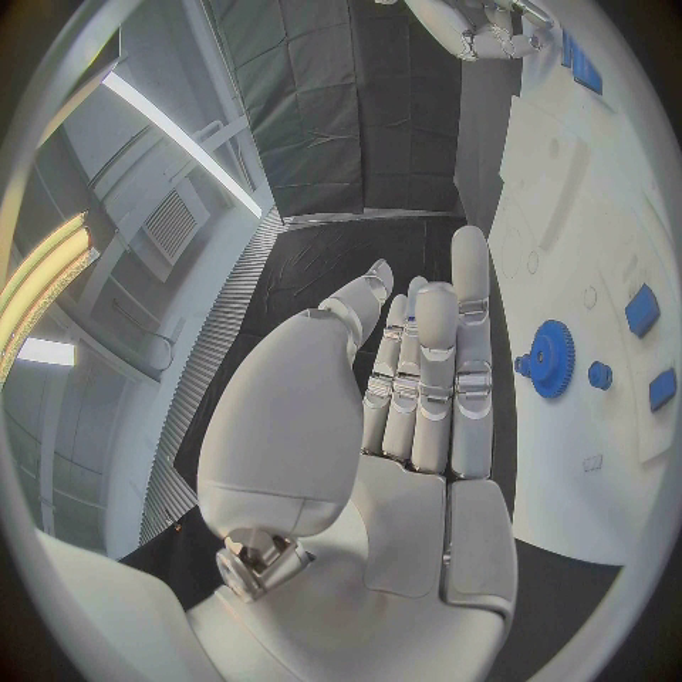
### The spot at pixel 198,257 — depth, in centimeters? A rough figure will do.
about 164 cm

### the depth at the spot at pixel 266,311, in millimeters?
about 1091 mm

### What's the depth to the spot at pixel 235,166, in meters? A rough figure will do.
about 1.64 m

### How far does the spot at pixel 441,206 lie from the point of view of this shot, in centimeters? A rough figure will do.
about 102 cm

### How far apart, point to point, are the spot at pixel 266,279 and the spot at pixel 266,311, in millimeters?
about 219 mm

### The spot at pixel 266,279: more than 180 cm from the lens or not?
no

